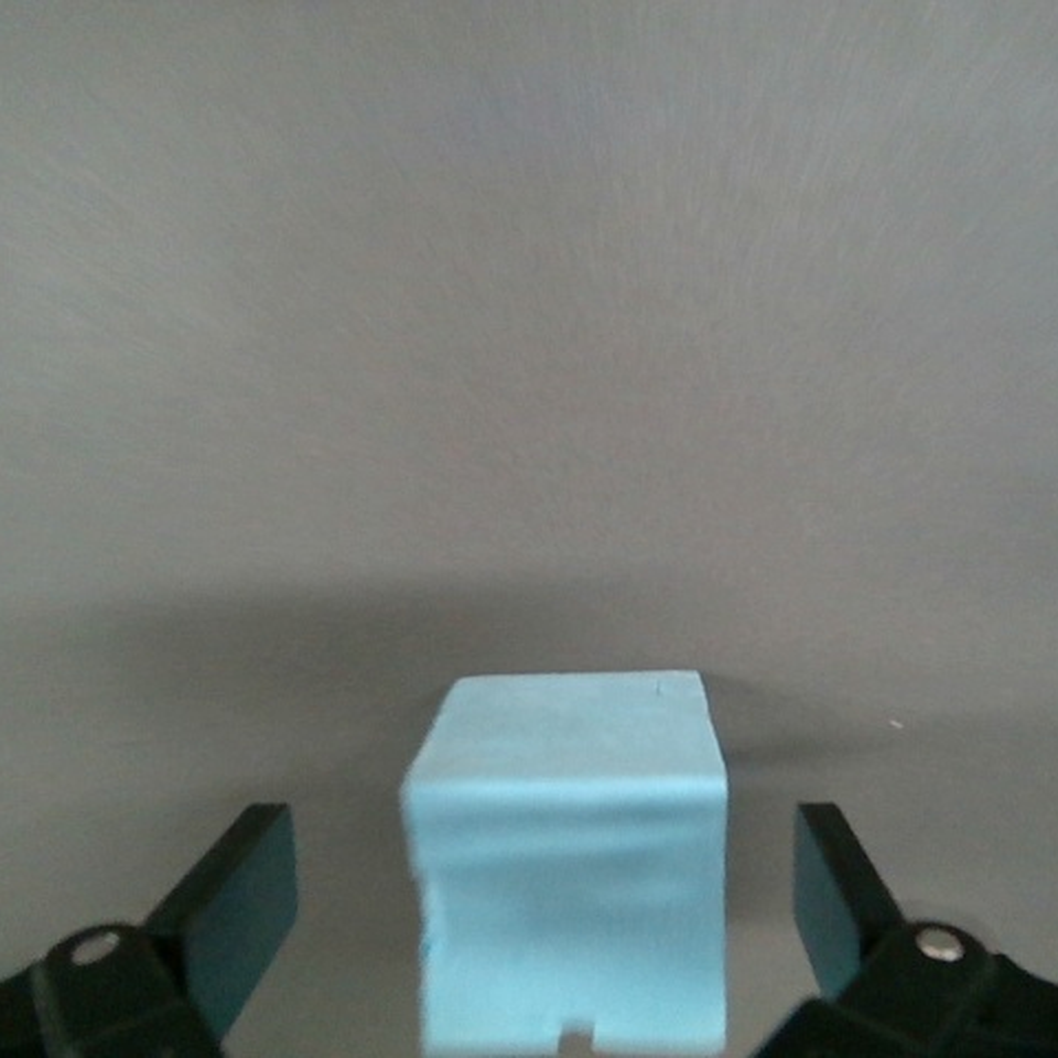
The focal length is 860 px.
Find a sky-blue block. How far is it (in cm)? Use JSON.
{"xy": [565, 799], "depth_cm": 15.8}
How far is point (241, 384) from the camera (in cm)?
20.8
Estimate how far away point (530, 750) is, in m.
0.173
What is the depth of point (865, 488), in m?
0.211
